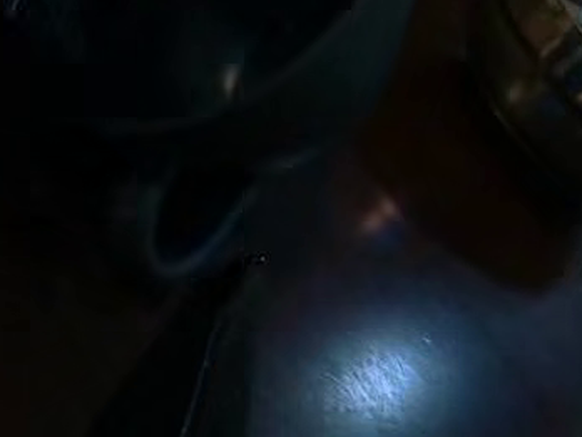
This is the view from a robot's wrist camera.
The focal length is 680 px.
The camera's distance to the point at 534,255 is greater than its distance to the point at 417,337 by 7.6 centimeters.
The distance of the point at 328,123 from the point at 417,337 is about 9.4 centimeters.
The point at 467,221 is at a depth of 27.0 centimeters.
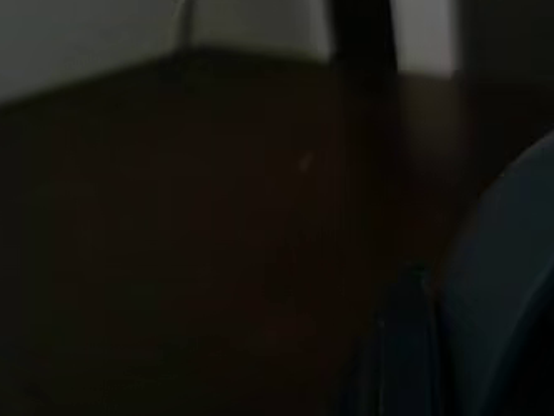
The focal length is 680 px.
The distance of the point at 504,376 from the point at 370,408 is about 1.6 centimeters.
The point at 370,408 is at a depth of 7.5 centimeters.
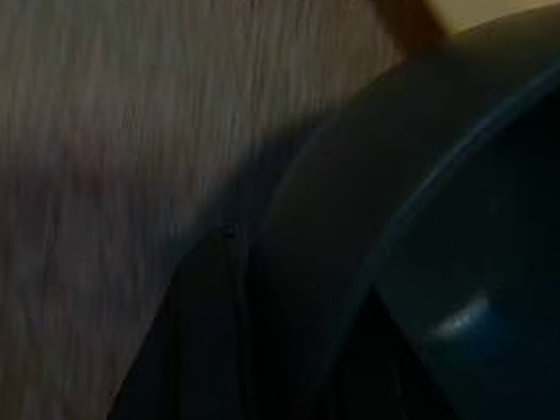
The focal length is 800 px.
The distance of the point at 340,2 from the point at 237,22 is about 2.3 centimeters.
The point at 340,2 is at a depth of 16.1 centimeters.
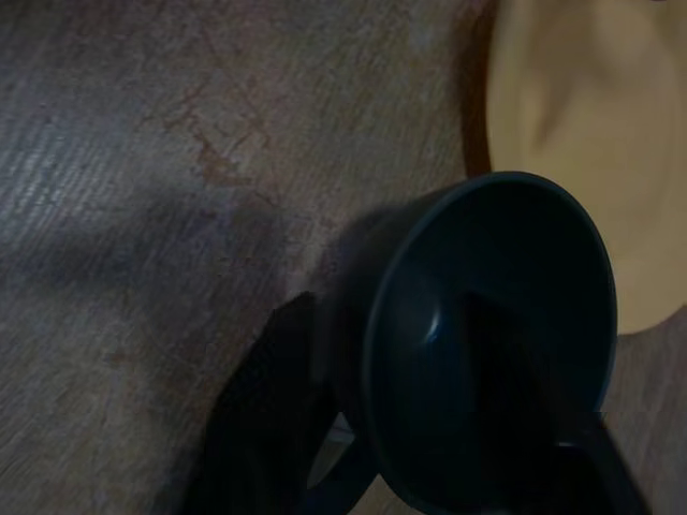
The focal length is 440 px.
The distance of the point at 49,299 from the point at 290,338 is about 8.7 centimeters.
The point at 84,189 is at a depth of 13.0 centimeters.
